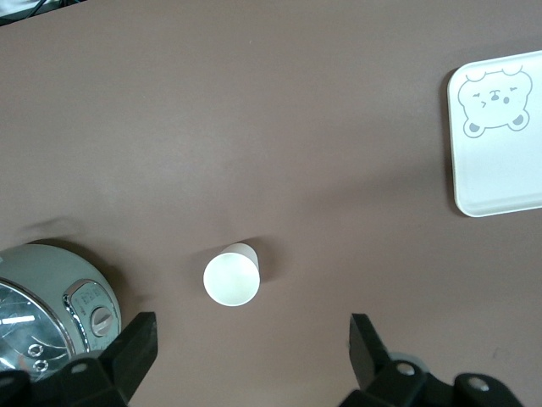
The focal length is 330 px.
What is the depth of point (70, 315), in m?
0.421
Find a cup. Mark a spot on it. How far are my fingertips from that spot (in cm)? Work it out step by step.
Where the fingertips would meet: at (253, 331), depth ≈ 16.4 cm
Cup: at (232, 273), depth ≈ 44.5 cm
Forward = object depth - fingertip depth = 44.5 - 16.4 = 28.1 cm
Right of the fingertips ≈ -4.6 cm
Down from the fingertips ≈ 2.7 cm
Total distance = √(forward² + right² + down²) = √(28.1² + (-4.6)² + 2.7²) = 28.6 cm
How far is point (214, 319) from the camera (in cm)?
54.7
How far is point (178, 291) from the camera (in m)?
0.540
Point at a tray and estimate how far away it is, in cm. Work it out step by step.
Pixel: (494, 93)
Opposite edges: (494, 59), (494, 214)
Size in the image = 214 - 59 = 155 px
Actual size ≈ 22.1 cm
Distance from the camera = focal length × actual size / size in the image = 330 × 22.1 / 155 = 47.1 cm
